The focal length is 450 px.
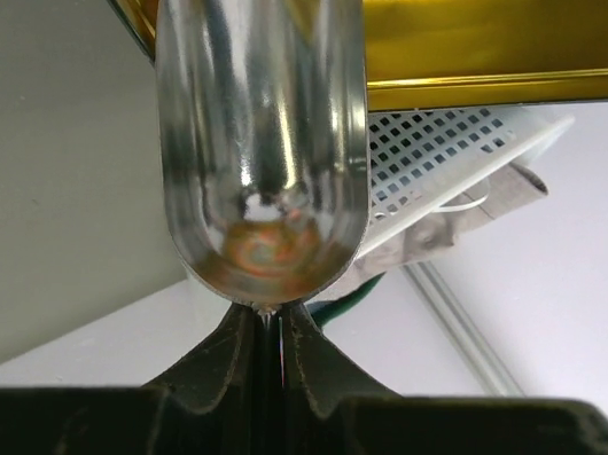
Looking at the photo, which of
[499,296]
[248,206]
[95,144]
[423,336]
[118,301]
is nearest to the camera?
[248,206]

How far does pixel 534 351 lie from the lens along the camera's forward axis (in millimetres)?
591

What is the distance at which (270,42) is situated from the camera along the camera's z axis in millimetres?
106

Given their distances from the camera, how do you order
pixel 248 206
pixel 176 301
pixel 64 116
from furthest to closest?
1. pixel 176 301
2. pixel 64 116
3. pixel 248 206

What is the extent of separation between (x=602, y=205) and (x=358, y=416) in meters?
0.519

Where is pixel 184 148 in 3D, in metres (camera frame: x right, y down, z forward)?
(-0.030, -0.020, 0.113)

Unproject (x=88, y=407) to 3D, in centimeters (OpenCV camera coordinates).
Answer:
(-1.6, 1.3, 3.2)

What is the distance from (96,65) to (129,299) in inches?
13.15

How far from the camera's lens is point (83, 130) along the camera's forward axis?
21.0 cm

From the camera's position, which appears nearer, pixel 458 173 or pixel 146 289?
pixel 458 173

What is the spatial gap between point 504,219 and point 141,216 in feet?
1.402

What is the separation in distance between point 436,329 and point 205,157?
60.7cm

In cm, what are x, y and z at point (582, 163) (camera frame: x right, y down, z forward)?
(27.7, -6.4, 46.0)

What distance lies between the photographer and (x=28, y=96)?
17.5cm

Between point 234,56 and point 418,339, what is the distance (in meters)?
0.593

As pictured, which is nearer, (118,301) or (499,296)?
(118,301)

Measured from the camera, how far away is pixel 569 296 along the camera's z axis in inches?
20.57

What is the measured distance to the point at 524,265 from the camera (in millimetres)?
553

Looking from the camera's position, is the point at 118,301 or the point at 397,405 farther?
the point at 118,301

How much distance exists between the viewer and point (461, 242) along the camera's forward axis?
61.6 centimetres

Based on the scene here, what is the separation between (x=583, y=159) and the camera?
0.458 m

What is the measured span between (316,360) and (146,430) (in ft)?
0.197

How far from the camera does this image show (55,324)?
404 mm
